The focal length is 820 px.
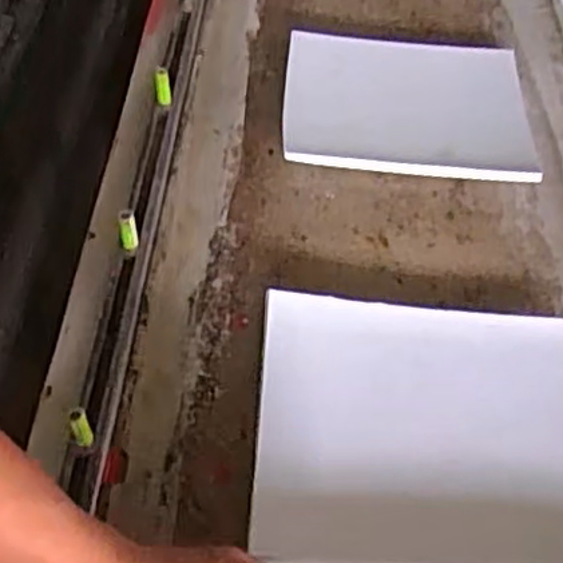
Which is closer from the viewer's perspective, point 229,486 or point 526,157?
point 229,486

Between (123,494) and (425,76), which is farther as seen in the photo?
(425,76)

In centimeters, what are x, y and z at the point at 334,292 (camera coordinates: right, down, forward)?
(4.8, 0.8, 73.1)

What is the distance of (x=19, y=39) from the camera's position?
1227 mm

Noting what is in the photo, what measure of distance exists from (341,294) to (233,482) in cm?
18.7

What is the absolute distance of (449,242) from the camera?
30.84 inches

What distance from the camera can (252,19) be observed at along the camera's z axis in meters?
0.94

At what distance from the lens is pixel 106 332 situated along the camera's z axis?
0.71m

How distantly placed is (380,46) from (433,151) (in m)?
0.17

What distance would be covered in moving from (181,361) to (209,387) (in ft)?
0.11

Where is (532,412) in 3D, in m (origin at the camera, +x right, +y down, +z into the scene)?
(0.199, 0.103, 0.655)

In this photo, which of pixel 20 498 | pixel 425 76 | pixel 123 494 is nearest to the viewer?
pixel 20 498

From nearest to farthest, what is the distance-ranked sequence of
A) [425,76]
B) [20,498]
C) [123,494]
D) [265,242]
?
[20,498] < [123,494] < [265,242] < [425,76]

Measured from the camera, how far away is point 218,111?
86.1 centimetres

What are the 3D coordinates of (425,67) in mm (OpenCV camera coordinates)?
(161, -239, 896)

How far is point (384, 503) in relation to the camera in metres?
0.63

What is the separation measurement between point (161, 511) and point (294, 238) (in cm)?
27.9

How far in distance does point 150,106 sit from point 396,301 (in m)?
0.33

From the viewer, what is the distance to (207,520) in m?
0.63

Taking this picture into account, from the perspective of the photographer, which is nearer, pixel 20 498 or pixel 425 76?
pixel 20 498

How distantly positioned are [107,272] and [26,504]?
292 millimetres

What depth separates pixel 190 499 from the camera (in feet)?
2.10

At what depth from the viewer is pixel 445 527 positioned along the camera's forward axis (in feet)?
2.02
